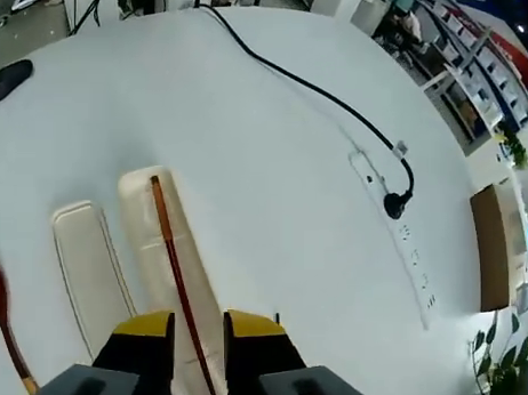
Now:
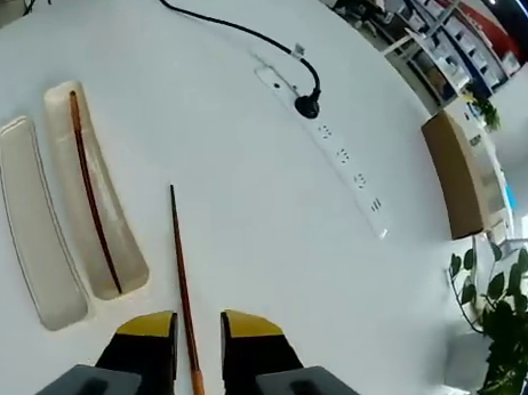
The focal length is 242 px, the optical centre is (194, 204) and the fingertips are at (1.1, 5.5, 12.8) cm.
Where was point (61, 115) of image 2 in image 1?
[142, 211]
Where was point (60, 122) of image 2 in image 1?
[142, 221]
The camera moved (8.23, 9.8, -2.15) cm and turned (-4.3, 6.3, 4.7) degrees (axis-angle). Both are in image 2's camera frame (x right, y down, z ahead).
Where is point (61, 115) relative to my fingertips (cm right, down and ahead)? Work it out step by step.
Same point in image 1: (142, 211)
Lens distortion: too large to triangulate
Depth ≈ 23.3 cm
Right of the camera ≈ -15.3 cm
Down from the camera ≈ -10.1 cm
From the fingertips = (right, down, depth) - fingertips = (-15.3, -10.1, 23.3) - (1.1, 5.5, 12.8) = (-16.4, -15.6, 10.5) cm
Would the fingertips close on that exact spot? no
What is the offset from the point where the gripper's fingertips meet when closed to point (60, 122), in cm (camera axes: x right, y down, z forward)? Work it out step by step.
Same point in image 1: (142, 221)
Lens distortion: too large to triangulate
Depth ≈ 23.1 cm
Right of the camera ≈ -15.2 cm
Down from the camera ≈ -9.2 cm
From the fingertips = (right, down, depth) - fingertips = (-15.2, -9.2, 23.1) - (1.1, 5.5, 12.8) = (-16.3, -14.7, 10.3) cm
Would the fingertips close on that exact spot? no
